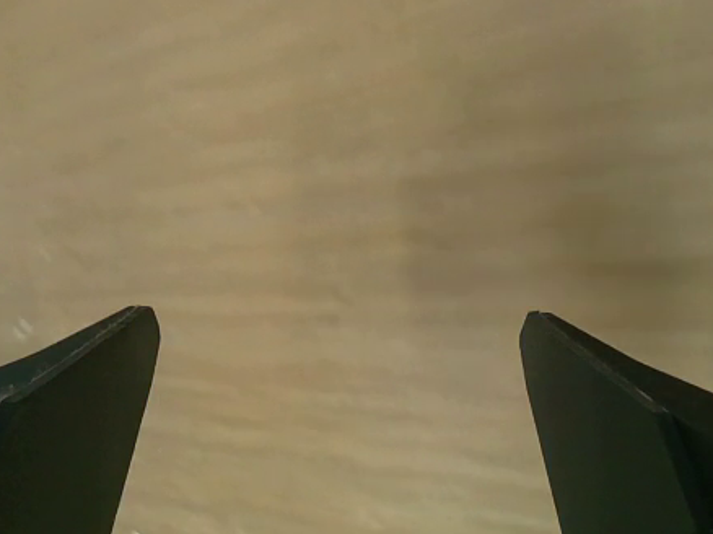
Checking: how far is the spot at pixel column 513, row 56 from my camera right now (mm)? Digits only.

233

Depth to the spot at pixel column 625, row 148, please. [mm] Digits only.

213

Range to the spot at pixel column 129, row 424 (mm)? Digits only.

134

